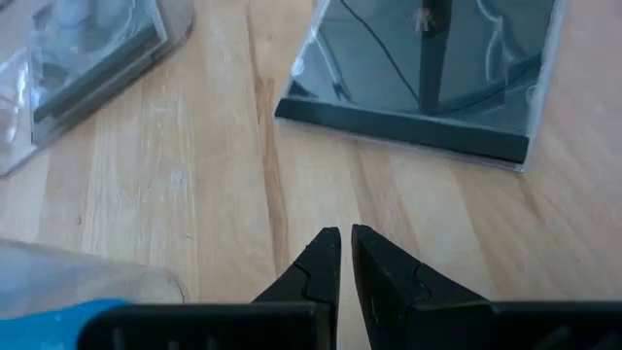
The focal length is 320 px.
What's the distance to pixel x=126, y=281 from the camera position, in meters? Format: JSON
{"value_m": 0.180}
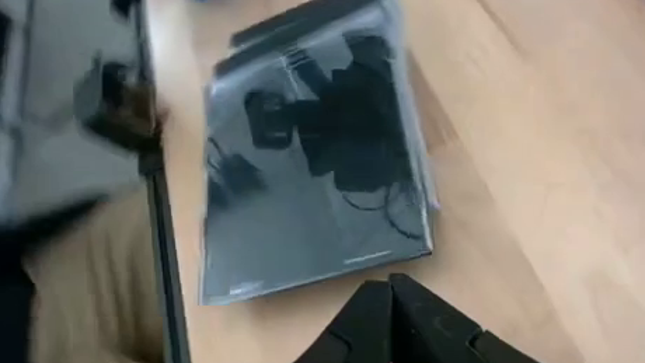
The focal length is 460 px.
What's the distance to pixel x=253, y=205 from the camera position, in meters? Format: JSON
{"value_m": 0.252}
